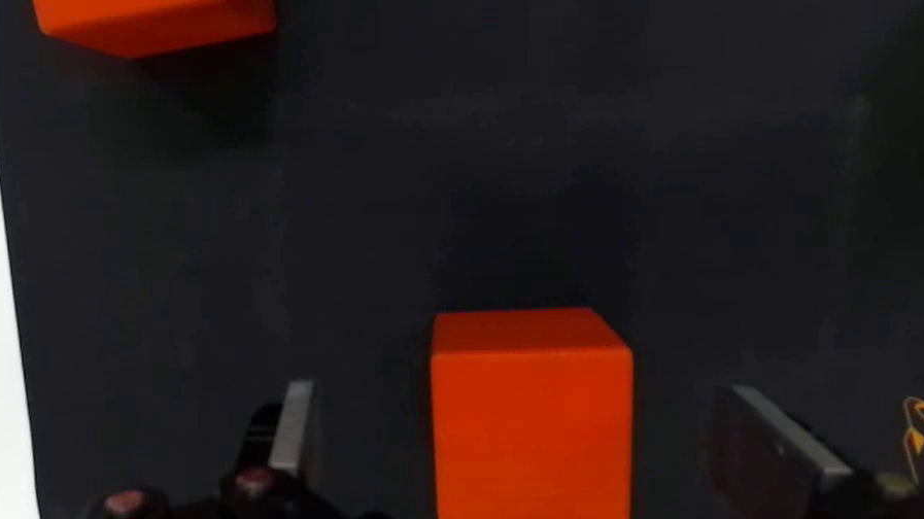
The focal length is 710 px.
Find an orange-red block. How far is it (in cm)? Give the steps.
Pixel: (532, 369)
Opposite edges: (433, 418), (631, 418)
Apparent size = 631 − 433 = 198 px
True size ≈ 5.0 cm
Depth = focal length × true size / apparent size = 710 × 5.0 / 198 = 17.9 cm
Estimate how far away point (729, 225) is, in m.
0.213
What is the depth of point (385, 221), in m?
0.224
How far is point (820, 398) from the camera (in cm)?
22.3
